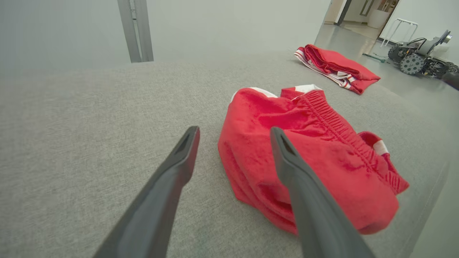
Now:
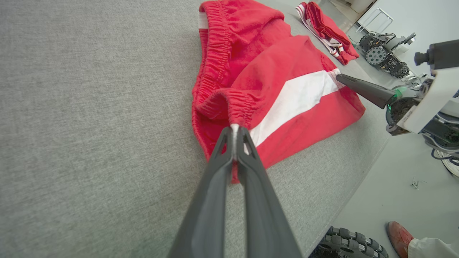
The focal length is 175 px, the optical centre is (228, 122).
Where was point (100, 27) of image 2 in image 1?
[108, 128]
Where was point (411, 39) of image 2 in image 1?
[447, 37]
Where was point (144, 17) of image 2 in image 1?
[146, 109]
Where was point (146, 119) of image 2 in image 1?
hidden
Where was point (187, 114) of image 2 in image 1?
hidden
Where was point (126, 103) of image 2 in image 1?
[119, 195]
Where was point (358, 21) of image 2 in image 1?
[379, 36]
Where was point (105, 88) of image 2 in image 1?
[104, 184]
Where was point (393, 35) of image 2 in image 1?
[424, 39]
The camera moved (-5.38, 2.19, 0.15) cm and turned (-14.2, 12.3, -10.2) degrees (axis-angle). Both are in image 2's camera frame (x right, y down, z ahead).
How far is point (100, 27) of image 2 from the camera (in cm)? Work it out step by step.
Same point in image 1: (108, 128)
Lens distortion: too large to triangulate
Depth by eye ~ 15.5 cm
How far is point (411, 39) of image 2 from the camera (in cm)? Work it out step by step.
Same point in image 1: (447, 37)
Lens distortion: too large to triangulate
Depth by eye ~ 197.6 cm
